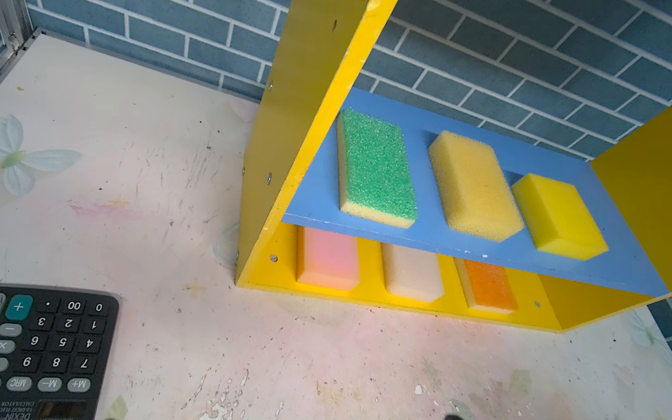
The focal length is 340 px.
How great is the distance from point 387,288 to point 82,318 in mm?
350

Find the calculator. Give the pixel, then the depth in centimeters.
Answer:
(9, 376), 22.5 centimeters

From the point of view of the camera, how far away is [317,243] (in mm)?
413

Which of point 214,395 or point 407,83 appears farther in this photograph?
point 407,83

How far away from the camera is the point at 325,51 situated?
0.711 ft

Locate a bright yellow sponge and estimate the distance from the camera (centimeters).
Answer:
[558, 213], 41.5 centimeters

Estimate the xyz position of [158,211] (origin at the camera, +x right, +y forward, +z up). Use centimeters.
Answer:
(-21.8, 38.5, -0.3)

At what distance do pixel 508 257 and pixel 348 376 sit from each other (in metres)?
0.21

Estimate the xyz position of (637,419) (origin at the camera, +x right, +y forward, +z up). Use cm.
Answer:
(43.0, 56.0, -28.5)

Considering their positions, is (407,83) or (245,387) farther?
(407,83)

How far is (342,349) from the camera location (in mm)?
399

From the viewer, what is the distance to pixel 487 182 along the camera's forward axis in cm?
39.0

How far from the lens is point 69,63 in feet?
1.46

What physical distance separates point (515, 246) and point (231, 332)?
316 millimetres

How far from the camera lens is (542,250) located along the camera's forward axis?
410 millimetres

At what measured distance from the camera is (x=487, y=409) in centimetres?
44.8

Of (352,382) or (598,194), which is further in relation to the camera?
(598,194)

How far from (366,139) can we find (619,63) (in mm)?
492

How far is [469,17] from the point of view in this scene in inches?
21.24
